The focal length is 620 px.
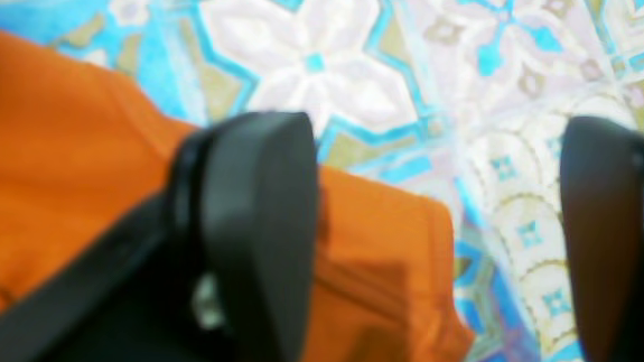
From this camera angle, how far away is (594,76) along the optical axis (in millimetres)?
263

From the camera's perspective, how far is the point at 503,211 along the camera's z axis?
0.234m

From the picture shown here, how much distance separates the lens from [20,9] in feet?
0.696

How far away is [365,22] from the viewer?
0.791ft

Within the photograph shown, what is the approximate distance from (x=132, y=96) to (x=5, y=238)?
54 mm

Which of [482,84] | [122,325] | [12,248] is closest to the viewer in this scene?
[122,325]

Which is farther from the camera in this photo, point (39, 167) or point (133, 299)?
point (39, 167)

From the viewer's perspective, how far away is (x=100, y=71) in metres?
0.205

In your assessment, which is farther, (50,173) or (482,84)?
(482,84)

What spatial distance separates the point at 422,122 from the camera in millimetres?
236

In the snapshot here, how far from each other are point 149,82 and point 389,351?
0.119 m

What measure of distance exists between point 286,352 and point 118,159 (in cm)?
12.0

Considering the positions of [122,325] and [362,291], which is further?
[362,291]

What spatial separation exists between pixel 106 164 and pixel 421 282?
0.350 ft

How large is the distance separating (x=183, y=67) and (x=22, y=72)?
1.82 inches

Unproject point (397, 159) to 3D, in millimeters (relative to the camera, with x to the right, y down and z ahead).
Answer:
(29, -8, 230)

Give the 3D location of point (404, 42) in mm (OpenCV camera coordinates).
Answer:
(34, -55, 243)

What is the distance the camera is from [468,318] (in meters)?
0.219

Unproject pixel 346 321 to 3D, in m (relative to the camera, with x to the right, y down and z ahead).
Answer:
(0.009, 0.046, 0.201)

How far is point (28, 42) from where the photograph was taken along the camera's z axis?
203 mm

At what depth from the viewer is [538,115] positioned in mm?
250

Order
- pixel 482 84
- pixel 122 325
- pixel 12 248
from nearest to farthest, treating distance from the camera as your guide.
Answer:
pixel 122 325 → pixel 12 248 → pixel 482 84

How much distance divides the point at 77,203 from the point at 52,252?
1.6 cm
